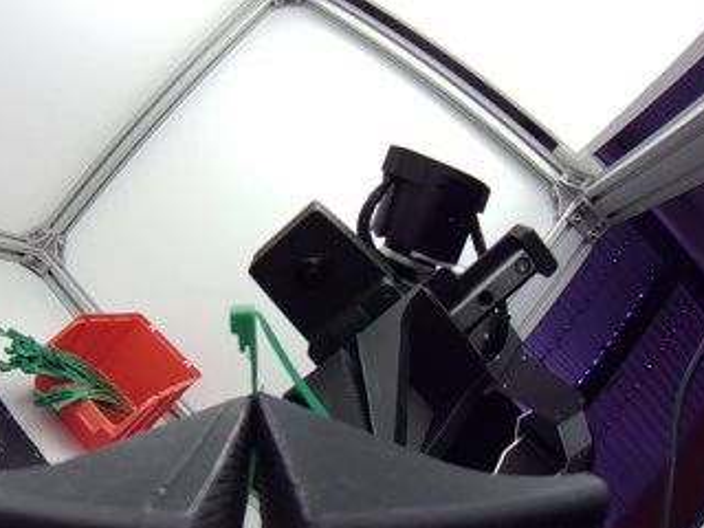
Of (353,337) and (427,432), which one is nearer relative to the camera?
(427,432)

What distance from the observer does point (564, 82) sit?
0.657m

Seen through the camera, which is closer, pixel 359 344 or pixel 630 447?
pixel 359 344

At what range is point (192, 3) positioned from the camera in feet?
2.550

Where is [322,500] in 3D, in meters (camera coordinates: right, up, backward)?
(-0.002, -0.024, -0.046)

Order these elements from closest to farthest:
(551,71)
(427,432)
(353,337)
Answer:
(427,432) → (353,337) → (551,71)

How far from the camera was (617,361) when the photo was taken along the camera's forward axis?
2.402 metres

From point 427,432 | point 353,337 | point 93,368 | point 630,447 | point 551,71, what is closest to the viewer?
point 427,432

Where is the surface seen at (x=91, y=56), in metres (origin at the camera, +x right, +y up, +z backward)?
(-0.400, 0.339, -0.666)

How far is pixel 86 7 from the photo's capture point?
0.590 meters

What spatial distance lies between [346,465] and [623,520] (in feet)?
9.342

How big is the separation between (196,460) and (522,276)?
0.157 metres

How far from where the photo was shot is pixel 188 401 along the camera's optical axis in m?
0.822

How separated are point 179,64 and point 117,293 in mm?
460

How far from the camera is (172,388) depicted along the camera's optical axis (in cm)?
60.1

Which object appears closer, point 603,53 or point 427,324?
point 427,324

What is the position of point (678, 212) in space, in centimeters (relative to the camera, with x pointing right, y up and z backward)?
(180.7, 27.6, -229.6)

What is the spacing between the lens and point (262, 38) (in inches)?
35.50

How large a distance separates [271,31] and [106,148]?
398 mm

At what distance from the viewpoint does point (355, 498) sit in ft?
0.153

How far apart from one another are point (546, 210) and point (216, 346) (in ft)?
2.075

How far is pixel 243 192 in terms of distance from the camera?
0.867 meters

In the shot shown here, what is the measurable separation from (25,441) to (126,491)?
20.50 inches
